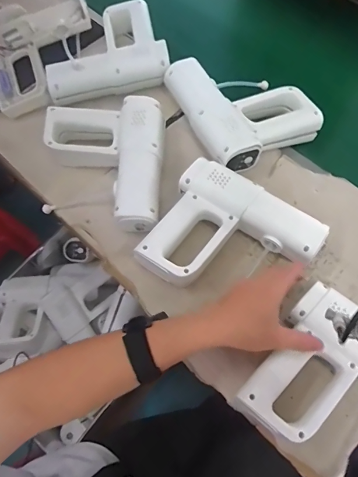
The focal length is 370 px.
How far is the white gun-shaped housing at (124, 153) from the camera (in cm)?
57.4
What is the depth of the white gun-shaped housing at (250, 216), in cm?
51.2
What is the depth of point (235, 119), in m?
0.584
